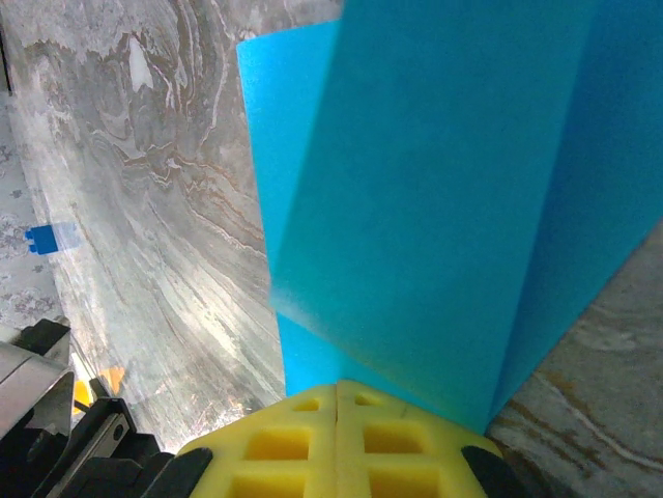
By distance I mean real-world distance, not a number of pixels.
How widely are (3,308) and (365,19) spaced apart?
2.432 feet

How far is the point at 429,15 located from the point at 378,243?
3.6 centimetres

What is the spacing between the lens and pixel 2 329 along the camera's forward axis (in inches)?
4.32

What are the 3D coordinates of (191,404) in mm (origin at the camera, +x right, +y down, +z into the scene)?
(-71, 77, 200)

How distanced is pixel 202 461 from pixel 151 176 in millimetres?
128

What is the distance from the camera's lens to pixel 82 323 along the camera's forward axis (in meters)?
0.465

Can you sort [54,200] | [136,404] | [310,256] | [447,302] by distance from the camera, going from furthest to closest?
[54,200] > [136,404] > [310,256] > [447,302]

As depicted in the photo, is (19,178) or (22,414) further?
(19,178)

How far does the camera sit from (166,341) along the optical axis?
20.7cm

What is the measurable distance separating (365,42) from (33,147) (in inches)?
18.59

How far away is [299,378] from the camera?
10.7 centimetres

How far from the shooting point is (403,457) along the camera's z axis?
0.201 ft

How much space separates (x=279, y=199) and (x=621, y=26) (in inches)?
2.67

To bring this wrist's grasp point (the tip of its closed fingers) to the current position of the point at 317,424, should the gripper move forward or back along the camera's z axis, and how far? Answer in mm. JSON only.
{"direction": "back", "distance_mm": 22}

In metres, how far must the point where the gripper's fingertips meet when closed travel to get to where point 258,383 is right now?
0.048

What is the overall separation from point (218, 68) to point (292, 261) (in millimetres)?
53

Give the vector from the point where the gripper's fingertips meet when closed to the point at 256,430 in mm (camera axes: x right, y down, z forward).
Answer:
(-14, -4, -23)

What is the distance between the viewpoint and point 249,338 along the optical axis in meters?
0.129

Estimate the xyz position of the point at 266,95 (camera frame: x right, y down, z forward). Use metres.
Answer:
(-0.014, -0.033, 0.087)

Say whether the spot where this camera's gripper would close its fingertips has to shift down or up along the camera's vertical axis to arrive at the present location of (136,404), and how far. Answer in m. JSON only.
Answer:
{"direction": "down", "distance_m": 0.090}

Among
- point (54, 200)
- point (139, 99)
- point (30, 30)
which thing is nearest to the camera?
point (139, 99)

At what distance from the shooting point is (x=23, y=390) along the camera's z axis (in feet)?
0.306

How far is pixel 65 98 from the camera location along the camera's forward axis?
243 millimetres

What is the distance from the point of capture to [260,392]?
133mm

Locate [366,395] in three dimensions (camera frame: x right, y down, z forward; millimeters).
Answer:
(7, 30, 83)

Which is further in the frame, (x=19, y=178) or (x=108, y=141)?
(x=19, y=178)

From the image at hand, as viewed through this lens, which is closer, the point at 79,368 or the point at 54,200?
the point at 54,200
